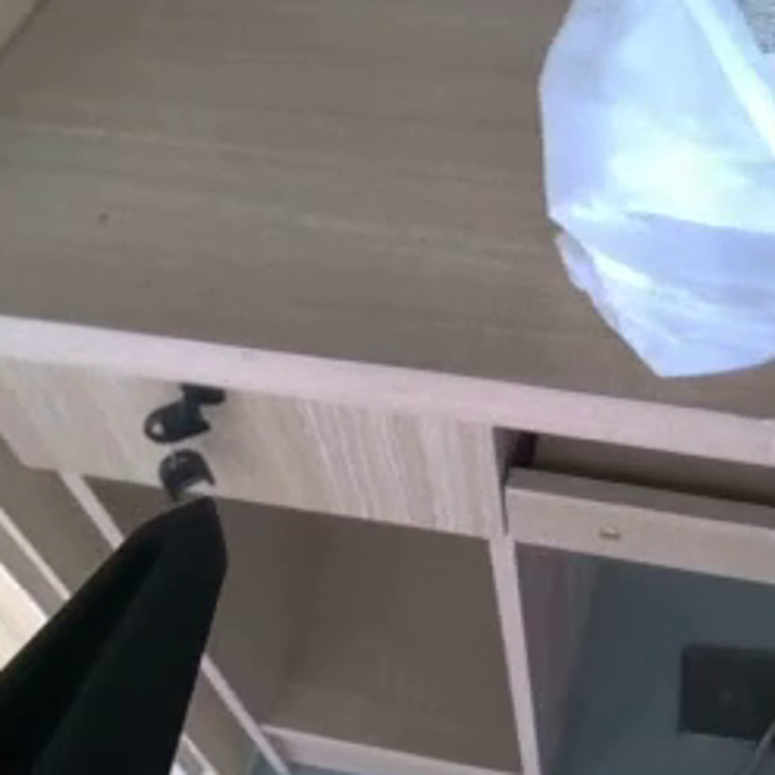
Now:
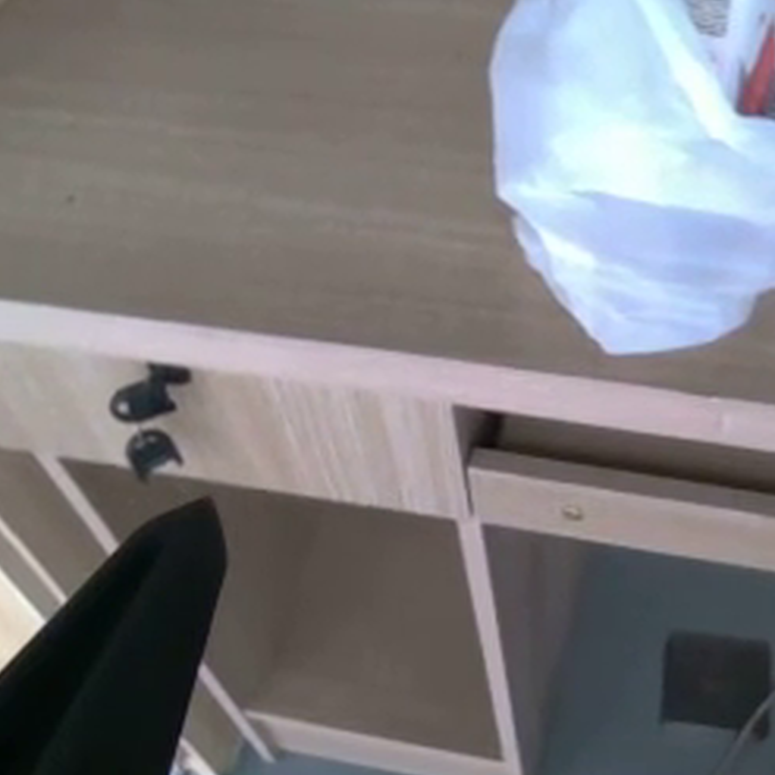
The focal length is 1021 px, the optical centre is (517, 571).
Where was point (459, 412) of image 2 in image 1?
[499, 433]
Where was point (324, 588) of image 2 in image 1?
[340, 600]
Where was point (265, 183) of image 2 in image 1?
[300, 200]
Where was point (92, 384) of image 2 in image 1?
[123, 404]
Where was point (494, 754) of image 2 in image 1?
[513, 767]
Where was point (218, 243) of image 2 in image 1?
[254, 261]
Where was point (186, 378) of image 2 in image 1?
[220, 398]
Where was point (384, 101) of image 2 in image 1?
[418, 117]
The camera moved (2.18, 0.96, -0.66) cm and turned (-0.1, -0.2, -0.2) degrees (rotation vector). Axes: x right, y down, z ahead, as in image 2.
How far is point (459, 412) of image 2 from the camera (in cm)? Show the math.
In image 1: (499, 433)
Lens distortion: small
With the camera's turn undone = (499, 433) rotated by (0.1, 0.2, 0.2) degrees = (503, 431)
Disparity in x = 503 − 459 = 44 px
Pixels from centre = 503 − 517 = -14 px
Depth = (focal length × move right − pixels from centre × move ahead) ÷ disparity = (1021 × 2.18 − (-14) × (-0.66)) ÷ 44 = (2225.78 − 9.24) ÷ 44 = 2216.54 ÷ 44 = 50.4 cm
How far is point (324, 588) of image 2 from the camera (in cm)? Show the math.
In image 1: (340, 600)
Lens distortion: small
With the camera's turn undone = (340, 600) rotated by (0.1, 0.2, 0.2) degrees = (344, 598)
Disparity in x = 344 − 324 = 20 px
Pixels from centre = 344 − 517 = -173 px
Depth = (focal length × move right − pixels from centre × move ahead) ÷ disparity = (1021 × 2.18 − (-173) × (-0.66)) ÷ 20 = (2225.78 − 114.18) ÷ 20 = 2111.6 ÷ 20 = 105.6 cm
